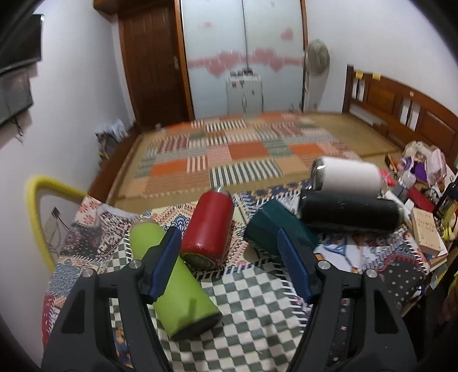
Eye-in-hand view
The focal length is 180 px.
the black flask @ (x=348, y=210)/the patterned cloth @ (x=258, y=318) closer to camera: The patterned cloth
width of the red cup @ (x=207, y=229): 6 centimetres
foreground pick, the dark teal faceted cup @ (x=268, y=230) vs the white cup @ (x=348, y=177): The dark teal faceted cup
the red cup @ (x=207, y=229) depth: 22 centimetres
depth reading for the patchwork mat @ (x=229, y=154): 83 centimetres
